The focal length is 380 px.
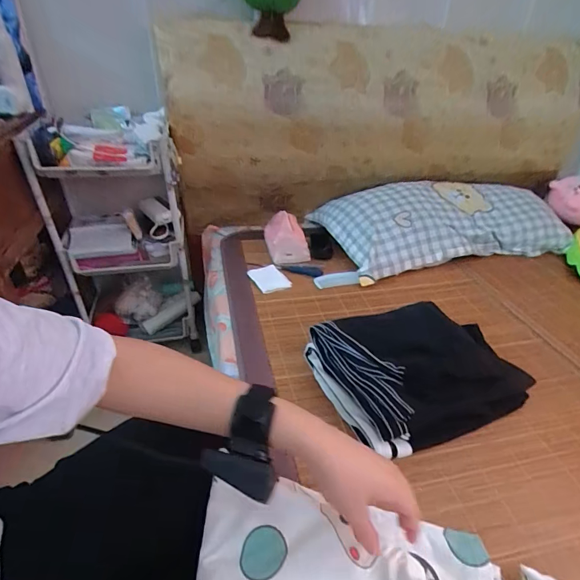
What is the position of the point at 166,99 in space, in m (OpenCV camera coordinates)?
(-0.280, -0.433, 0.852)

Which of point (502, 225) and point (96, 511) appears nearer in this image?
point (96, 511)

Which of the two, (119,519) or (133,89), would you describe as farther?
(133,89)

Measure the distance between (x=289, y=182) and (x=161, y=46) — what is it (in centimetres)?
41.4

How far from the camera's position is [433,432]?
20.18 inches

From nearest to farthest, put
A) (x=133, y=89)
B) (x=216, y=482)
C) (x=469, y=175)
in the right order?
(x=216, y=482) → (x=133, y=89) → (x=469, y=175)

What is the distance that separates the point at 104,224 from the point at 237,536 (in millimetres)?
807

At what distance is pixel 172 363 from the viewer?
1.188 ft

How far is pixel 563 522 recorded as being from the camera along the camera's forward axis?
1.467 ft

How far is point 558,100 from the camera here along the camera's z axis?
3.543 ft

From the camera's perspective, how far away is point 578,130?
1.140 m

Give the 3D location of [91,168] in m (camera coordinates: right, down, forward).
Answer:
(-0.408, -0.250, 0.773)

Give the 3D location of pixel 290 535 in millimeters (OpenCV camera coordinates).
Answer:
(1, 262, 399)

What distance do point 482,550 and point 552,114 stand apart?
119.6cm

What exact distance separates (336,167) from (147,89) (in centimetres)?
49.7

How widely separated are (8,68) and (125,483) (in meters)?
0.822

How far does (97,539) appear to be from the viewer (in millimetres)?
492

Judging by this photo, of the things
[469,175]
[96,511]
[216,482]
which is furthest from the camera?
[469,175]

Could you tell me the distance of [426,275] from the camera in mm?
891

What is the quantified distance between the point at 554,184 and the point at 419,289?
738 millimetres

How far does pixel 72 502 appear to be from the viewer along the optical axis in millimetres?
478

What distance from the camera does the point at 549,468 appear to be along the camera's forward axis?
1.654 feet

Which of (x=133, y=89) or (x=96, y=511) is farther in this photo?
(x=133, y=89)
